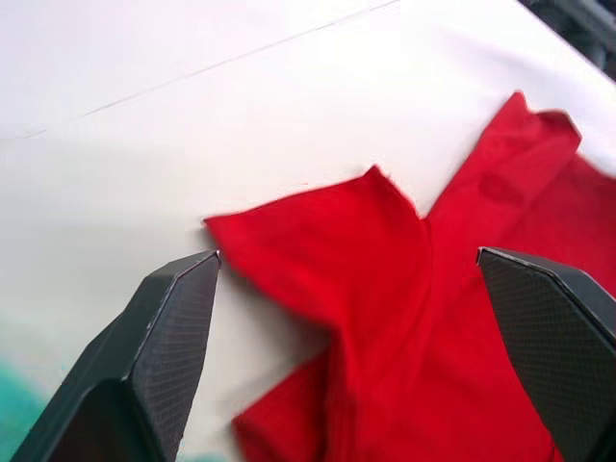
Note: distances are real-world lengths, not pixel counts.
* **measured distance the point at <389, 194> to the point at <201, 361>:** 7.1 inches.
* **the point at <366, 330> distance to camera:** 7.2 inches.
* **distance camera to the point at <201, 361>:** 3.3 inches.
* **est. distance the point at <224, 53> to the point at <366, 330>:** 8.2 inches.
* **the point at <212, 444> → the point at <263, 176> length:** 5.4 inches.
